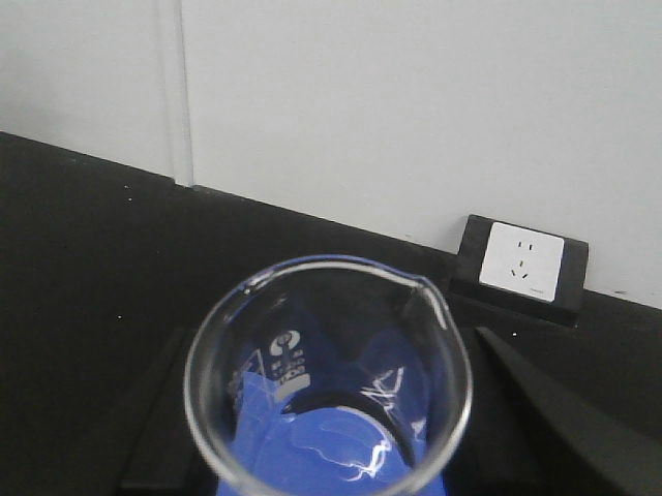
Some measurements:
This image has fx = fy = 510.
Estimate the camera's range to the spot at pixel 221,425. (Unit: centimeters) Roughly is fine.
about 9 cm
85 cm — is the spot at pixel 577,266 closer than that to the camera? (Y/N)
Y
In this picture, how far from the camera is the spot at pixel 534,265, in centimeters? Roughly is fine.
about 62 cm
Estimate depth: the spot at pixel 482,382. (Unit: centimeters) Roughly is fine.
about 10 cm
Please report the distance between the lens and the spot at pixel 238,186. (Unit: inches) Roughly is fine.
about 31 in
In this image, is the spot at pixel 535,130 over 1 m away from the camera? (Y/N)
N
